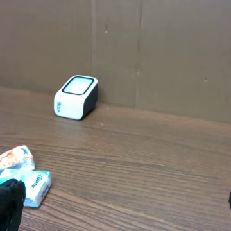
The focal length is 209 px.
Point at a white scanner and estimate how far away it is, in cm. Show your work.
Location: (76, 97)
Edges: (56, 94), (97, 100)
Apparent span = sqrt((97 - 56)^2 + (100 - 94)^2) = 41 px
True span: about 11.4 cm
Distance = focal length * true span / apparent span = 209 * 11.4 / 41 = 58.1 cm
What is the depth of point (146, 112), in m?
0.626
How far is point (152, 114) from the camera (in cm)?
61.9
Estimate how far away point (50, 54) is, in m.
0.676
